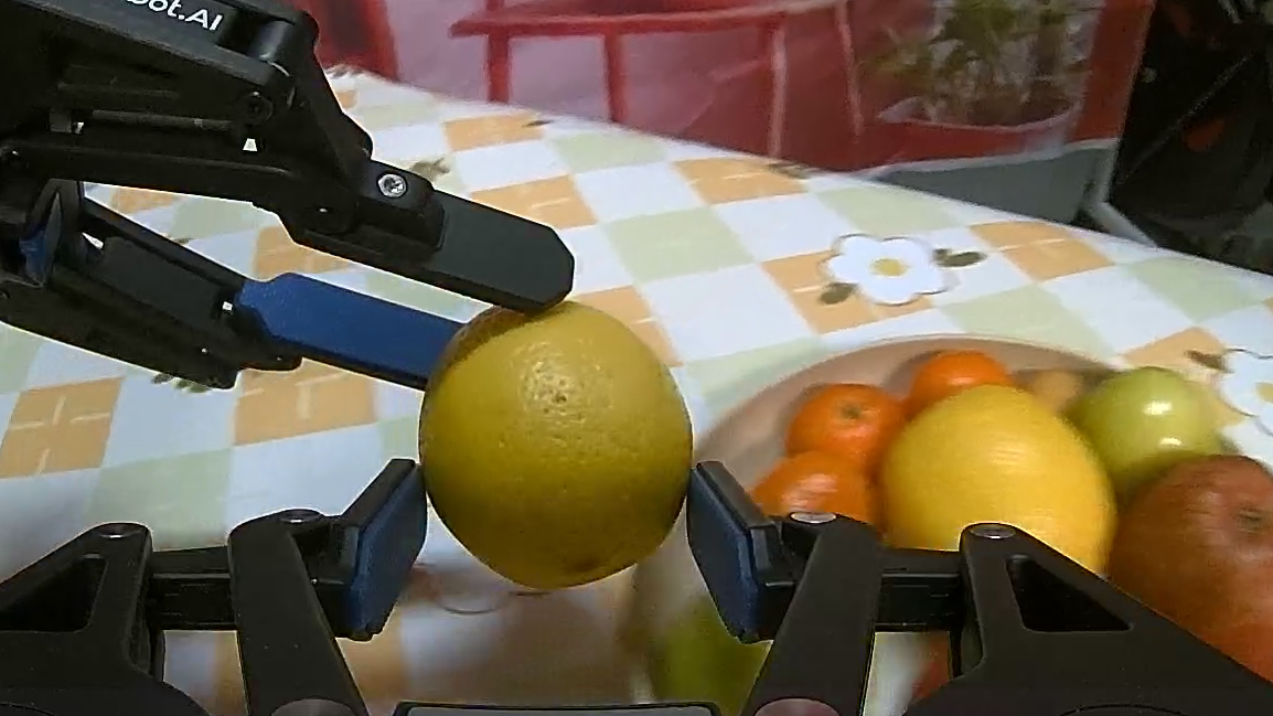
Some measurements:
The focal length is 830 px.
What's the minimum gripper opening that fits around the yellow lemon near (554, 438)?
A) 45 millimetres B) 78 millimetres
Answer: A) 45 millimetres
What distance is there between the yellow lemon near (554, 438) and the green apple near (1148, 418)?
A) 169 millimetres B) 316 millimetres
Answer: A) 169 millimetres
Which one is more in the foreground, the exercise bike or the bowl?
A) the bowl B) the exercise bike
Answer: A) the bowl
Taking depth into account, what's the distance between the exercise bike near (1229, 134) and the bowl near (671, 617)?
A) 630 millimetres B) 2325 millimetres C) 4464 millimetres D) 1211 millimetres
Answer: D) 1211 millimetres
